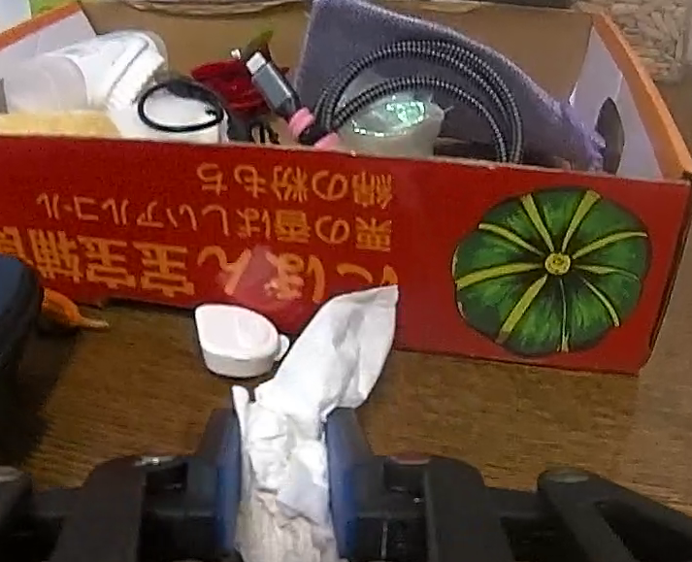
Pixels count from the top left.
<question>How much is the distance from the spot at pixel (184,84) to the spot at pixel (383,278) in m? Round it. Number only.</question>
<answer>0.15</answer>
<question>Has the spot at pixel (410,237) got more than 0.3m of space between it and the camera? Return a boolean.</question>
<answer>false</answer>
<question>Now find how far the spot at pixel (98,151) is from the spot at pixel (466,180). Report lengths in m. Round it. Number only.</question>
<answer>0.11</answer>
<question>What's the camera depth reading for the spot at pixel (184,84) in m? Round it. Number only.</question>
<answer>0.31</answer>
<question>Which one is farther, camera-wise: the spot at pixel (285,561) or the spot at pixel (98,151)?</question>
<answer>spot at pixel (98,151)</answer>
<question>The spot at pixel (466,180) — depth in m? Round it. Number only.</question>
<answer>0.20</answer>
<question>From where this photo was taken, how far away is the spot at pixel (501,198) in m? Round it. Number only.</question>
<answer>0.20</answer>
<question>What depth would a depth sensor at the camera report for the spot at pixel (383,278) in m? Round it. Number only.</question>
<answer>0.22</answer>
